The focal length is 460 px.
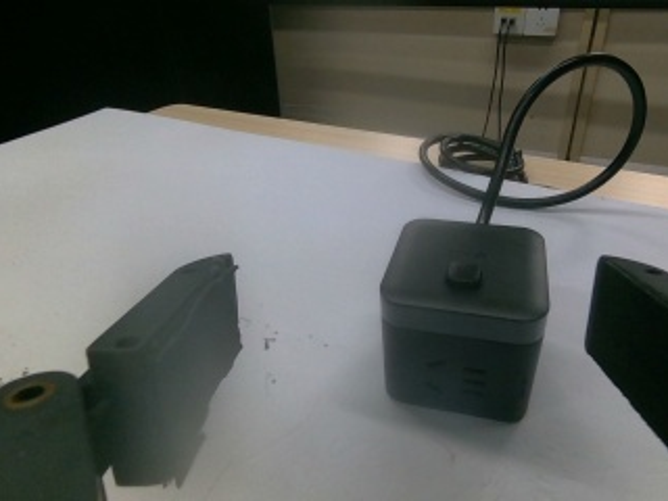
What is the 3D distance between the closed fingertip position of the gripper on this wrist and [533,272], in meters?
0.077

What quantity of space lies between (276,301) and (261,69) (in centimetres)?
119.7

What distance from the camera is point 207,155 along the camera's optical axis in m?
0.447

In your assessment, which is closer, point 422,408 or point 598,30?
point 422,408

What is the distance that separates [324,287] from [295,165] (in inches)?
6.95

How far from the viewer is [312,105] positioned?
1.711 m

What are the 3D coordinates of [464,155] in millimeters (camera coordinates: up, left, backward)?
(88, -122, -413)

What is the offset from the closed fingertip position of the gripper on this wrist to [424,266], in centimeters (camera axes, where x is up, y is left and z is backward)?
(0.0, -1.7, -6.2)

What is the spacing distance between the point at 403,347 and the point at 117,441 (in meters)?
0.118

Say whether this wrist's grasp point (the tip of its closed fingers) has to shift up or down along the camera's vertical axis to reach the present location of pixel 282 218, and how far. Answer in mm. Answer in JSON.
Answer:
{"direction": "up", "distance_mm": 30}

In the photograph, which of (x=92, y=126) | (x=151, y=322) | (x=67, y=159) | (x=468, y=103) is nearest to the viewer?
(x=151, y=322)

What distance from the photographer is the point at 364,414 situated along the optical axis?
18.8cm

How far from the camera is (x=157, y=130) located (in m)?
0.522

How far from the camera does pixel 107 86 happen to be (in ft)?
3.052

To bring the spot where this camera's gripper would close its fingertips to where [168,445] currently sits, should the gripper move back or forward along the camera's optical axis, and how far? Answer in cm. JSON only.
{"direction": "back", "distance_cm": 4.0}

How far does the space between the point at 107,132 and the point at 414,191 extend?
0.377 meters

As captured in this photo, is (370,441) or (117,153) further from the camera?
(117,153)

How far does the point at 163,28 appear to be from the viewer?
99.9 centimetres

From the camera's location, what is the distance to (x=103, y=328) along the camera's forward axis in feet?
0.830

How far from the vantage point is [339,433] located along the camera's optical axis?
7.18 inches

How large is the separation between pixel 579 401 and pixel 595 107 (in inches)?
51.45

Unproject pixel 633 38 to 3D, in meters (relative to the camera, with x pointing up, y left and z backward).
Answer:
(0.547, -0.771, -1.101)

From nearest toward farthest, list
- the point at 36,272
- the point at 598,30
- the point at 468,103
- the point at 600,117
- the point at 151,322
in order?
1. the point at 151,322
2. the point at 36,272
3. the point at 598,30
4. the point at 600,117
5. the point at 468,103

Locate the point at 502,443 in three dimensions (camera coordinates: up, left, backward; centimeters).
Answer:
(-7.4, -6.5, -16.9)

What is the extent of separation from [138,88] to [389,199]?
0.846 meters

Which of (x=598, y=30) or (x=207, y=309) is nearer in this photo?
(x=207, y=309)

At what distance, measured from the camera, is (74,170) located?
1.468 ft
